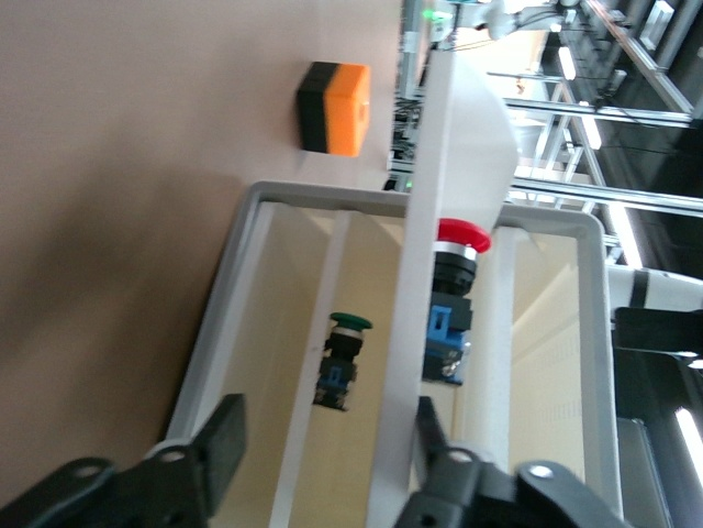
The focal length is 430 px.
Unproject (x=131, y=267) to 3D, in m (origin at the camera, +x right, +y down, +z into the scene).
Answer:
(-0.125, -0.001, 0.237)

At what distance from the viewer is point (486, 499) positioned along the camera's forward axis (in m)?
0.10

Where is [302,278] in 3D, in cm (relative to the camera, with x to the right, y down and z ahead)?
(-4.7, 0.9, 38.3)

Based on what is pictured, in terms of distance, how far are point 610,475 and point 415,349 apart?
20.0 centimetres

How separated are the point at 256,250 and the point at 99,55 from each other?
183 mm

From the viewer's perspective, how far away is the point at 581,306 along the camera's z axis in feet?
1.04

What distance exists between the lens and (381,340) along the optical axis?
0.37 metres

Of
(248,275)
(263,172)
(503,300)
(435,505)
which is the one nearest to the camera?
(435,505)

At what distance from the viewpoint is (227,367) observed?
1.056 ft

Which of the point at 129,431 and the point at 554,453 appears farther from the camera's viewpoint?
the point at 554,453

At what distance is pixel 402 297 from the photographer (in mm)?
156

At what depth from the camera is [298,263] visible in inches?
15.22

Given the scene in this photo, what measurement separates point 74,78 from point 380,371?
285 millimetres

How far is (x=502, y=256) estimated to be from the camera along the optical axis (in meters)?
0.33

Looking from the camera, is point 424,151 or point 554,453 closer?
point 424,151

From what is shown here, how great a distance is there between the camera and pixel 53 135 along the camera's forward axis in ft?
0.57

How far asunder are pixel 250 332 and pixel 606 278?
276 millimetres

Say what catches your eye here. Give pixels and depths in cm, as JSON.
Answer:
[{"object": "green-capped button", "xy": [343, 362], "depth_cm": 34.9}]
